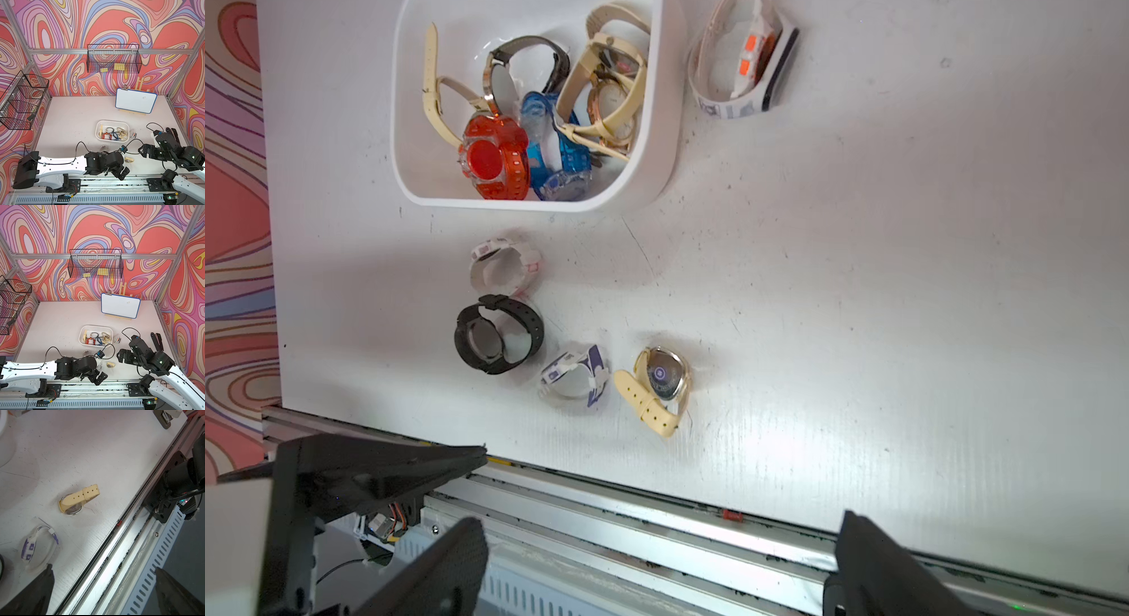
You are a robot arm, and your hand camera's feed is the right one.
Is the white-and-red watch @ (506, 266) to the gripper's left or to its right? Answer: Should be left.
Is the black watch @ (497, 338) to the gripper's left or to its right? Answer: Should be left.
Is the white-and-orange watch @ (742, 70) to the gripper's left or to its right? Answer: Should be right.
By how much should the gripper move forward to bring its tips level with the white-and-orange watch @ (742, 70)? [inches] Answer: 8.2 inches from the fingertips.
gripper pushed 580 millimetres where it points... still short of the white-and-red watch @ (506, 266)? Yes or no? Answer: no
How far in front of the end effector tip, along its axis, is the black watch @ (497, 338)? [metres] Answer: About 0.244 metres.
